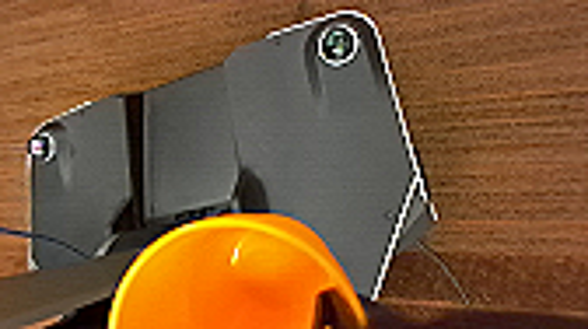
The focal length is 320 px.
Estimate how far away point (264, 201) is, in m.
0.43
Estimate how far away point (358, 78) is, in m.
0.42
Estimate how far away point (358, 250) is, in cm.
38.3
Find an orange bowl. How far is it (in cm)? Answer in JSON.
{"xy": [229, 274], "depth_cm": 15.0}
